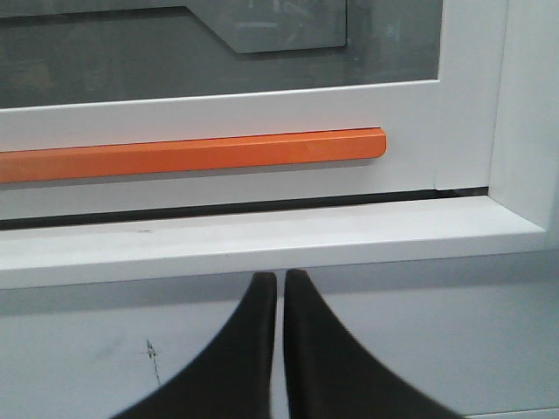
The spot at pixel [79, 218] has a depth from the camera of 326 mm.
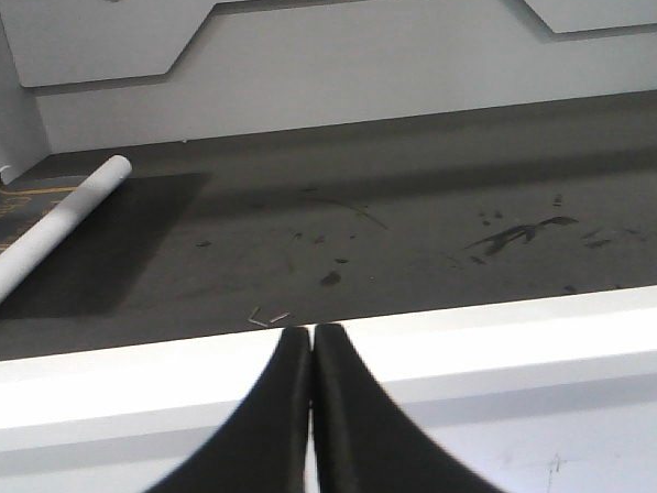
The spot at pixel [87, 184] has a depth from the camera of 701 mm.
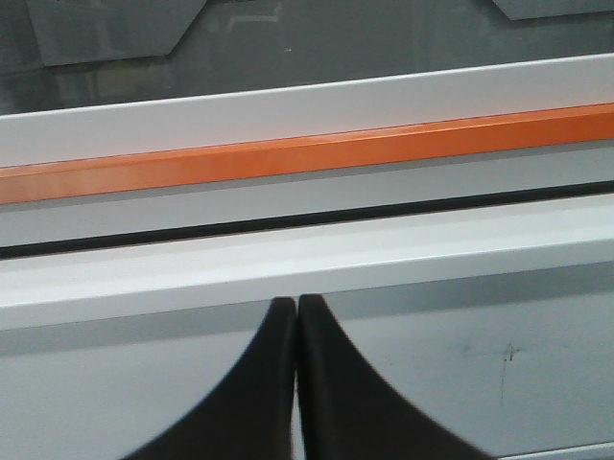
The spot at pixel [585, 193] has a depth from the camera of 393 mm.
